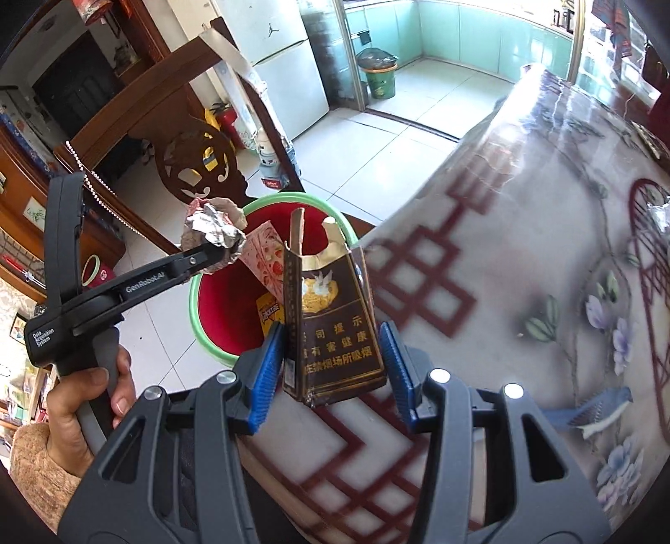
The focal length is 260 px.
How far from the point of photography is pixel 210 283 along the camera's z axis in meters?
0.364

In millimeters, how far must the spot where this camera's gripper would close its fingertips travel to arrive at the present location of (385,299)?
70

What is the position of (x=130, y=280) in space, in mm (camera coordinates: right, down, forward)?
(-115, 10, 113)

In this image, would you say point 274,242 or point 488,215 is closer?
point 488,215

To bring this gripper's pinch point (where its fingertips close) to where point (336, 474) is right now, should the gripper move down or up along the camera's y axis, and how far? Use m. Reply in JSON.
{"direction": "down", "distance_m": 0.107}

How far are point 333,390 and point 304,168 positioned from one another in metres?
1.457

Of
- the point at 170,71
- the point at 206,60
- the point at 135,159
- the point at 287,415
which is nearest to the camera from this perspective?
the point at 287,415

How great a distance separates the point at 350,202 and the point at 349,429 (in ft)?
3.803

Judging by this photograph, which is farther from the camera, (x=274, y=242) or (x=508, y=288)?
(x=274, y=242)

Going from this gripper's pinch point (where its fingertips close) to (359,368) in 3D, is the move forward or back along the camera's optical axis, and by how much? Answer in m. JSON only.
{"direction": "back", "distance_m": 0.028}

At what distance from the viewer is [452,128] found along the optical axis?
133.3 cm

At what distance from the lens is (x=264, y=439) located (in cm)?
14.9

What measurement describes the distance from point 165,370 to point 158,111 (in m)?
1.179

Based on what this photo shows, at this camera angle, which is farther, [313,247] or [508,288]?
[313,247]

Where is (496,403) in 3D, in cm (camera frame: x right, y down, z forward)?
(5.4, 4.7, 6.3)

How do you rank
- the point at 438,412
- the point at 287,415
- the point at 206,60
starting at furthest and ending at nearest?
1. the point at 206,60
2. the point at 287,415
3. the point at 438,412

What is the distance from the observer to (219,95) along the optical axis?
1.445 metres

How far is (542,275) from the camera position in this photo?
162mm

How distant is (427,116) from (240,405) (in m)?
1.825

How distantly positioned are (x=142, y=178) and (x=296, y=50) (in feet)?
6.662

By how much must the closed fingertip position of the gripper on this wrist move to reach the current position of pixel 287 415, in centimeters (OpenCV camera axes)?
(-3.3, 7.1, 2.7)

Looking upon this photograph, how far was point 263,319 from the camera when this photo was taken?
0.444 metres

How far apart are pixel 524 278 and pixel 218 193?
571 millimetres

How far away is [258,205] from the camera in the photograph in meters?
0.374

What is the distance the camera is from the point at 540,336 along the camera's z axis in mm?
143

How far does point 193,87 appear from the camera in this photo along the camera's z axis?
4.184ft

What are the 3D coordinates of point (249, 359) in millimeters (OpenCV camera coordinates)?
(-32, 37, 89)
